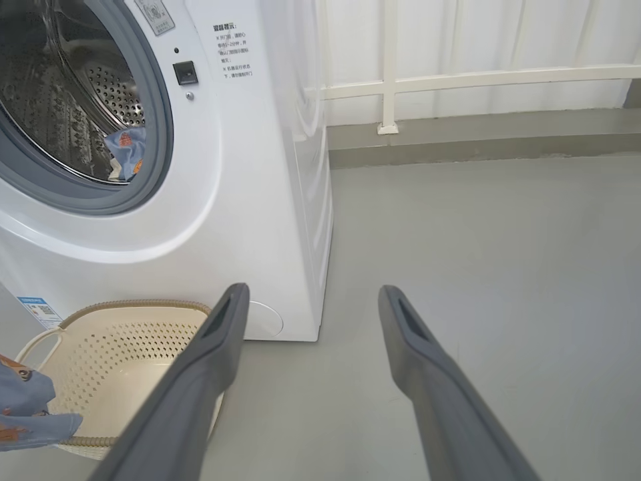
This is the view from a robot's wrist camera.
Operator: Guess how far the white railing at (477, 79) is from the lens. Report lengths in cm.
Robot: 108.6 cm
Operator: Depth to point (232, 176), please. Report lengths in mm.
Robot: 385 mm
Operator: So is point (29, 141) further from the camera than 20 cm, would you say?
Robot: yes
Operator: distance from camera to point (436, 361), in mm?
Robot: 73 mm
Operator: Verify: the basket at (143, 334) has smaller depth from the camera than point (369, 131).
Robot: yes
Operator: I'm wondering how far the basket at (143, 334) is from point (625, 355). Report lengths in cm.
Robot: 79.9 cm
